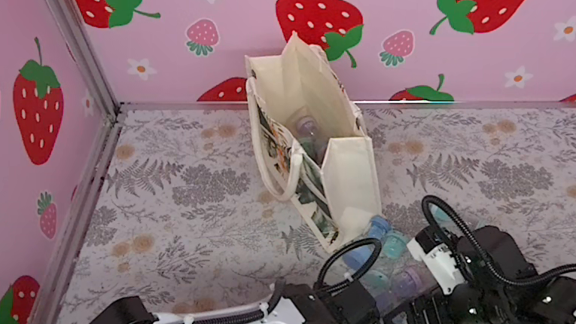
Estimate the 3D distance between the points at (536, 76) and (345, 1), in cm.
47.1
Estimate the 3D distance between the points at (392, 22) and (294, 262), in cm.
51.7
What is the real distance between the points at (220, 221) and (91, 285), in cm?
24.8
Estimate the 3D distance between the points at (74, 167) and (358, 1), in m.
0.694
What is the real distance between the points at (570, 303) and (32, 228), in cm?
89.8
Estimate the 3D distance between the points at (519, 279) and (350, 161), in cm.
33.7
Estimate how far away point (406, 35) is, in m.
1.141
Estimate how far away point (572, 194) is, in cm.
109.0
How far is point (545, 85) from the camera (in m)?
1.245
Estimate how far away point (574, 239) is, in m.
1.024
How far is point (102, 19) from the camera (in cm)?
109.4
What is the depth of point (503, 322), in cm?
68.0
